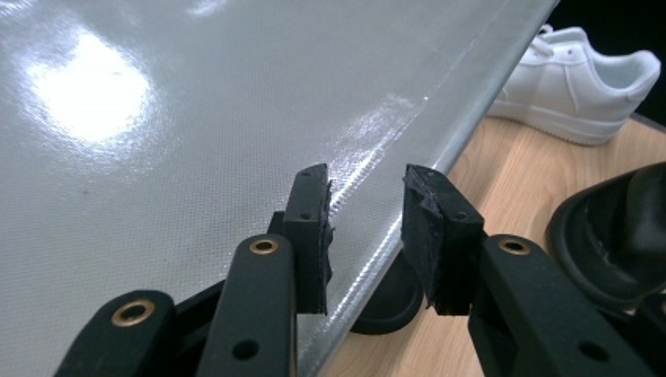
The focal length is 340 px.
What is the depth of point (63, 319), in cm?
9.8
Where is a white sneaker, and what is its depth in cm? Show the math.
Position in the image: (574, 90)
Endpoints: (559, 135), (590, 45)
Size in the image = √((590 − 559)² + (135 − 45)²) = 95 px
Real size ≈ 10.8 cm
Distance = focal length × real size ÷ size in the image = 340 × 10.8 ÷ 95 = 38.7 cm
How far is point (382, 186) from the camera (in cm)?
13.8
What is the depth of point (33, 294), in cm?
10.1
